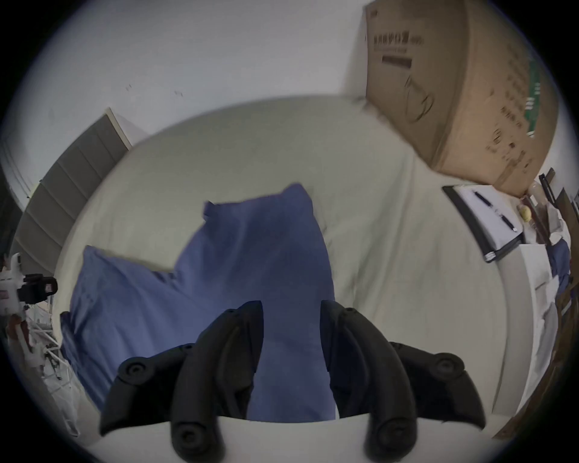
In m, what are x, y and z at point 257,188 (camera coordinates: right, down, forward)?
(-0.050, -0.069, 0.264)

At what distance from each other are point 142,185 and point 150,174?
0.164 feet

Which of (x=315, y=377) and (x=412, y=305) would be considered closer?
(x=315, y=377)

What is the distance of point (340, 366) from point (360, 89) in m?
0.933

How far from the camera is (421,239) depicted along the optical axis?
183 mm

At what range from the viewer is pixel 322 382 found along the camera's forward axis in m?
0.115

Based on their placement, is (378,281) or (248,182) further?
(248,182)

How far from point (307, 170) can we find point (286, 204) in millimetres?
89

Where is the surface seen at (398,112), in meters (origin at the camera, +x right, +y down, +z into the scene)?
(0.318, -0.348, 0.352)

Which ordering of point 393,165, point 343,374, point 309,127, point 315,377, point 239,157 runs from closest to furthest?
point 343,374
point 315,377
point 393,165
point 239,157
point 309,127

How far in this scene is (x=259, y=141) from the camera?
35.9 centimetres

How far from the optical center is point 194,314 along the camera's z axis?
16.0 centimetres

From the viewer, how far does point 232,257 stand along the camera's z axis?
0.632 feet

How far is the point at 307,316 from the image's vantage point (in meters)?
0.153

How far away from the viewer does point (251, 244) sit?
201 millimetres

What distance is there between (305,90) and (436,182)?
0.695m

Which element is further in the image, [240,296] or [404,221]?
[404,221]

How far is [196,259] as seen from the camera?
0.188 meters

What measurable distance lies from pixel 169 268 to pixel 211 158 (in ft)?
0.882

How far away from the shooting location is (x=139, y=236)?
24.3 cm

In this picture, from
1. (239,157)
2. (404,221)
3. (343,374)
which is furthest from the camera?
(239,157)

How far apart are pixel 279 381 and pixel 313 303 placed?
86 mm

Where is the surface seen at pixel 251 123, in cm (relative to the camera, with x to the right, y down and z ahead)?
(-11.2, -32.4, 44.1)
